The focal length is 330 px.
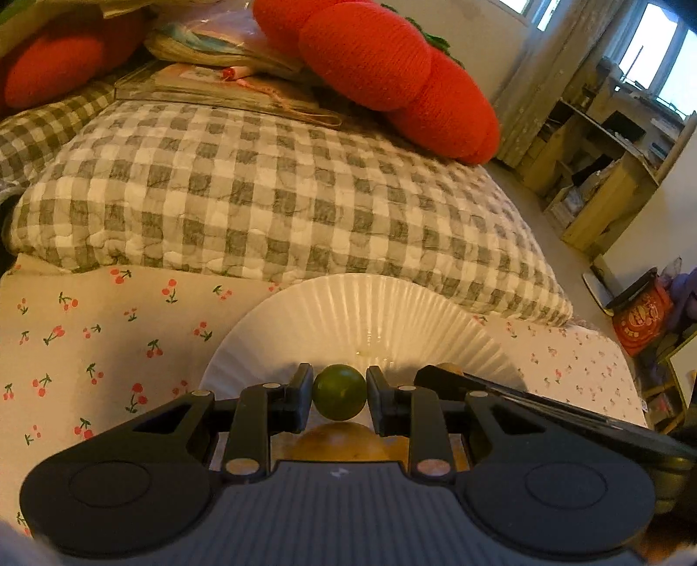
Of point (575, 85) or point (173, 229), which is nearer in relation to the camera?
point (173, 229)

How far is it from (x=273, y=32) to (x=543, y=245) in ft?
5.186

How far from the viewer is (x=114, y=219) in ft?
0.583

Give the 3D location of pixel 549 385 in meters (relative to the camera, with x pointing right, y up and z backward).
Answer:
(0.222, -0.092, -0.279)

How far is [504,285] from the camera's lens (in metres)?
0.289

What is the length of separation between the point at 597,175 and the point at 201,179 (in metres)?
1.894

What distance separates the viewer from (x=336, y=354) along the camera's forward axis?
196 millimetres

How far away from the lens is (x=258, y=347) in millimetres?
165

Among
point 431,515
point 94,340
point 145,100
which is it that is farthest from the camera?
point 145,100

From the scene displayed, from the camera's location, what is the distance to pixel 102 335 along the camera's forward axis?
16.8cm

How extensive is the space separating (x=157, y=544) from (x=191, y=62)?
17.60 inches

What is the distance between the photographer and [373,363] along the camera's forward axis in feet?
0.673

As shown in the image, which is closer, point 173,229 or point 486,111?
point 173,229

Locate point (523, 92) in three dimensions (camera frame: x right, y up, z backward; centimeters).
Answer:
(117.0, 129.9, -148.9)

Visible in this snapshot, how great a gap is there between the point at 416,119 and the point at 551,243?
1571mm

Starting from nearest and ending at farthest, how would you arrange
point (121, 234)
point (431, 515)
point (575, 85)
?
1. point (431, 515)
2. point (121, 234)
3. point (575, 85)

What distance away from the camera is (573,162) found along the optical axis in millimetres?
1667

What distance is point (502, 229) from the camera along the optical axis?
0.977 feet

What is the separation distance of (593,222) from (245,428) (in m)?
2.075

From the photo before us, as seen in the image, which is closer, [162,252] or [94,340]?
[94,340]

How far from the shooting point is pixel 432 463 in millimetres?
61

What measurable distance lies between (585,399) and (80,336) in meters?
0.482

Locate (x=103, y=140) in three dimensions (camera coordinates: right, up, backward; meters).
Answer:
(-0.184, 0.123, -0.182)
